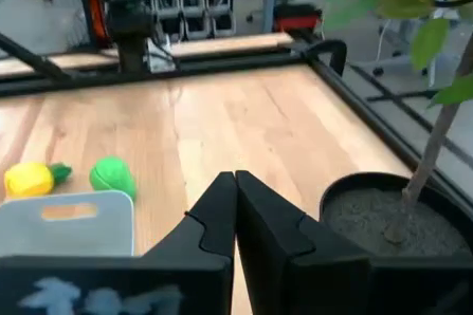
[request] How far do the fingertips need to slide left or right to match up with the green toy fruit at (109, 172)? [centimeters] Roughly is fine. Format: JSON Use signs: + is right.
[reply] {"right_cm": -12}
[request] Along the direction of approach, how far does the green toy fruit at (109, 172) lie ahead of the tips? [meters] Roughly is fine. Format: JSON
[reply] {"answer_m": 0.27}
